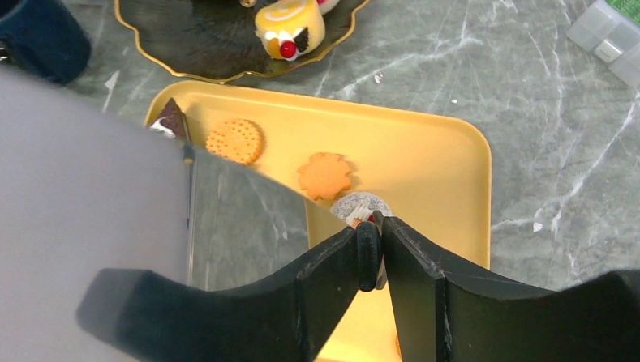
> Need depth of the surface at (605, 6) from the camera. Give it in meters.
0.320
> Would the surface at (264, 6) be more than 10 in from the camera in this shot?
Yes
